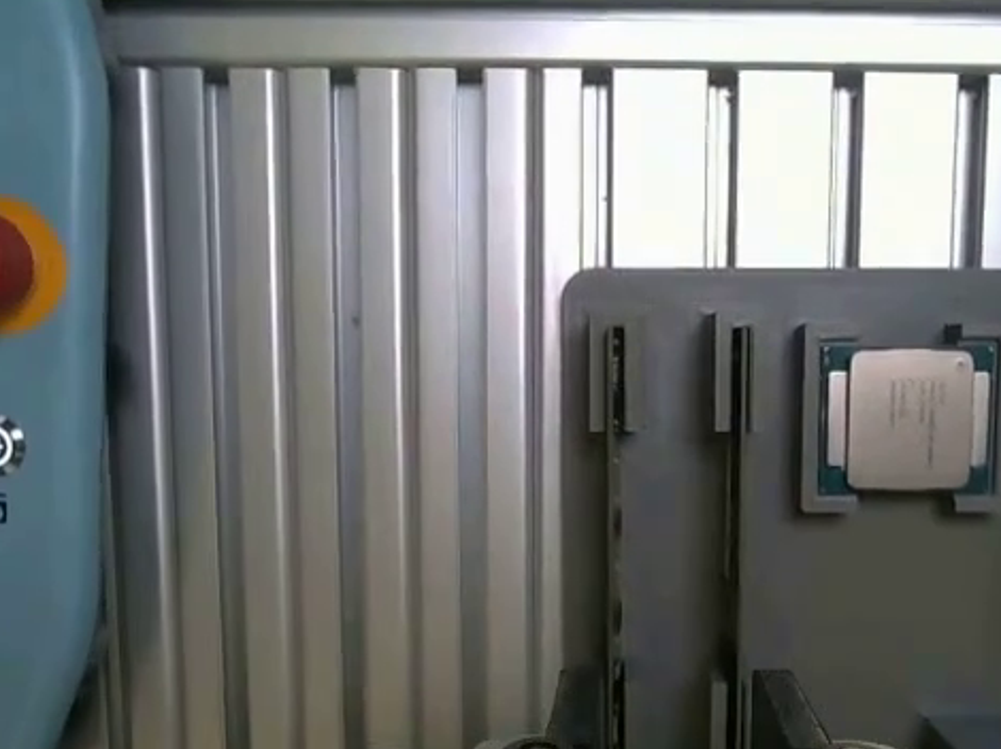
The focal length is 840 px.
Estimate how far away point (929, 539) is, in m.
0.267
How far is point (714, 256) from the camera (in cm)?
26.9
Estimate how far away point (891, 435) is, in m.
0.251
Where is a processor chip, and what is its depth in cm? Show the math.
Position in the image: (912, 396)
Edges: (910, 491), (913, 350)
Size in the image = √((913 − 910)² + (491 − 350)²) = 141 px
Actual size ≈ 4.2 cm
Distance from the camera = focal length × actual size ÷ size in the image = 840 × 4.2 ÷ 141 = 25.0 cm
